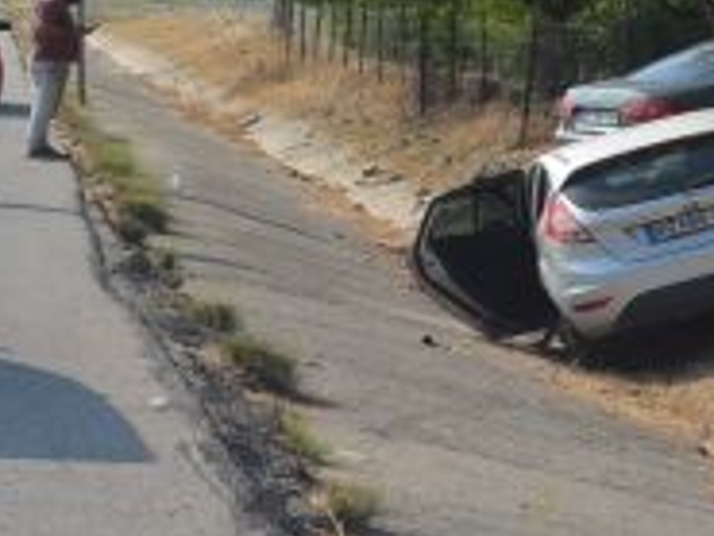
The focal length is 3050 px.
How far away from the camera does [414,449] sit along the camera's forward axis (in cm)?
1288

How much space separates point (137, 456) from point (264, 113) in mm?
34433

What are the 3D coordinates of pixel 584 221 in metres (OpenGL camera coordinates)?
(1.26, 0.26, -17.02)

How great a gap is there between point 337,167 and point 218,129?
9400mm

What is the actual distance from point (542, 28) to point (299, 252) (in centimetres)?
967

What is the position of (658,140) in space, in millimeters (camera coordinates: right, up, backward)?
(1657, 705, -16972)

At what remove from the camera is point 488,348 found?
722 inches

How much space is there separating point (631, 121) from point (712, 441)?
488 cm

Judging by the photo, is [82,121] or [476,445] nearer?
[476,445]

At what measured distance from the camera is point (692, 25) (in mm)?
30403

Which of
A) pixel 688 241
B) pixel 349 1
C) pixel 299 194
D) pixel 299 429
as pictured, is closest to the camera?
pixel 299 429

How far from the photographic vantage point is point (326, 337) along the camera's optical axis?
1666 centimetres

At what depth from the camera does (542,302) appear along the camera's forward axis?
19.0 m

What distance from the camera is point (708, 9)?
28282 millimetres

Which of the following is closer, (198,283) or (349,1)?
(198,283)

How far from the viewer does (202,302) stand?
53.9ft

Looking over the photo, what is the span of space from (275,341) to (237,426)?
4.30 m

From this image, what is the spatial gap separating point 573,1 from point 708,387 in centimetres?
1655

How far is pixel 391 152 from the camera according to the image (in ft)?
110

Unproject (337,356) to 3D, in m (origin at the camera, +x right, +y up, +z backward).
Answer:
(-0.10, -0.46, -15.87)

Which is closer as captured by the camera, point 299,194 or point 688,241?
point 688,241

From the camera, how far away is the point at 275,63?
51.0 m

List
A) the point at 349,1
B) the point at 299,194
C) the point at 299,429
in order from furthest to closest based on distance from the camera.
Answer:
1. the point at 349,1
2. the point at 299,194
3. the point at 299,429
